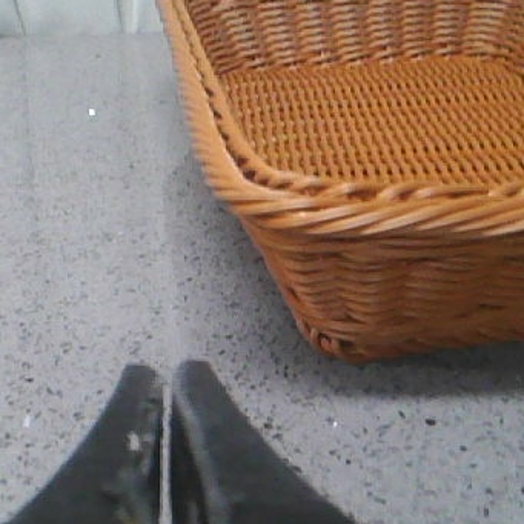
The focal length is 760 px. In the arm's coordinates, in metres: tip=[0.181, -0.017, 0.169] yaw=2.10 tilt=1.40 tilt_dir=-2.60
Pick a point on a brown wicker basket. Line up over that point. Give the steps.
Brown wicker basket: at (406, 194)
Spot straight below the gripper: below the image
Gap right in the image ≈ 0.060 m
Gap up in the image ≈ 0.081 m
Image right, in the arm's axes = (cos(yaw), sin(yaw)) = (cos(2.10), sin(2.10)) = (-0.505, 0.863)
Image up, in the arm's axes = (-sin(yaw), cos(yaw)) = (-0.863, -0.505)
Move = gap right × image right + gap up × image up = 0.060 × (-0.505, 0.863) + 0.081 × (-0.863, -0.505) = (-0.100, 0.011) m
Target = tip + move = (0.181, -0.017) + (-0.100, 0.011) = (0.081, -0.006) m
Length of the move = √((-0.100)² + 0.011²) = 0.101 m
Lined up before the move (within 0.02 m)? 0.101 ≥ 0.02, so no
